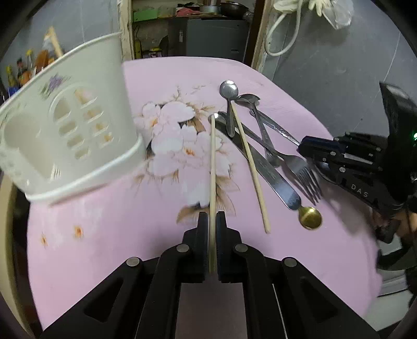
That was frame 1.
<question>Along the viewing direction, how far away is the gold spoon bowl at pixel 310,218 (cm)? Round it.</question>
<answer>14 centimeters</answer>
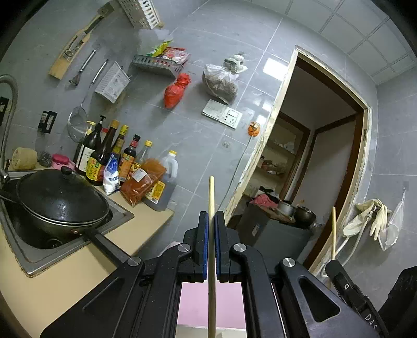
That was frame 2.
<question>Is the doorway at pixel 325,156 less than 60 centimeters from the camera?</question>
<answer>No</answer>
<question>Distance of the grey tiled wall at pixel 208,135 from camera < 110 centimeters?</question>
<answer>Yes</answer>
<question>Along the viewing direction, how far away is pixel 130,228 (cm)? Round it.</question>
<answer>41 centimeters</answer>
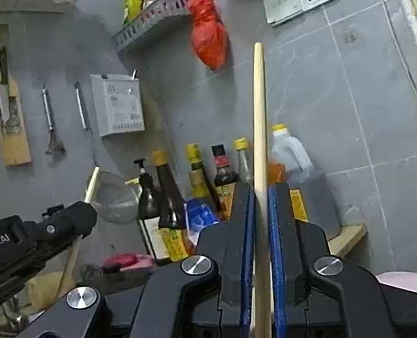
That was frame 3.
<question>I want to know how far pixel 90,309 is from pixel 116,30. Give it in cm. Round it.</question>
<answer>107 centimeters</answer>
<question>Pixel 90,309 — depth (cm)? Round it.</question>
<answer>7 centimeters</answer>
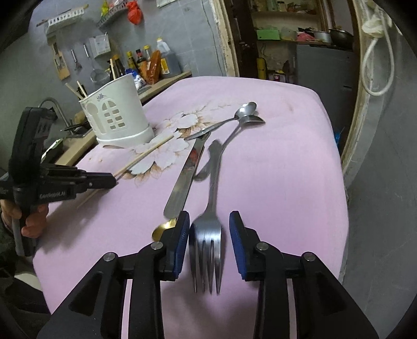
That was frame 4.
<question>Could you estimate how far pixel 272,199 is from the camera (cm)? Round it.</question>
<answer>14 centimeters</answer>
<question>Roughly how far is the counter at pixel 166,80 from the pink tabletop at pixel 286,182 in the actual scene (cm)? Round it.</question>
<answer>79 centimeters</answer>
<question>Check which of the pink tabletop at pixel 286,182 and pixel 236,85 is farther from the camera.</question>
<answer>Pixel 236,85</answer>
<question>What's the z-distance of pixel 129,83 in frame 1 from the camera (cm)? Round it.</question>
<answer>25 centimeters</answer>
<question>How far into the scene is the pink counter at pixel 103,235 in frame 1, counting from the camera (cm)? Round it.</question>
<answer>11 centimeters</answer>
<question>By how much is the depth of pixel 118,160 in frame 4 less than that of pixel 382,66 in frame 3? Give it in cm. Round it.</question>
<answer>36 centimeters</answer>
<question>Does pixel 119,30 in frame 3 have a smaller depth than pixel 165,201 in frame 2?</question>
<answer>No</answer>
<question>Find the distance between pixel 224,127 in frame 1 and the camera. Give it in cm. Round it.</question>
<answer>21 centimeters</answer>
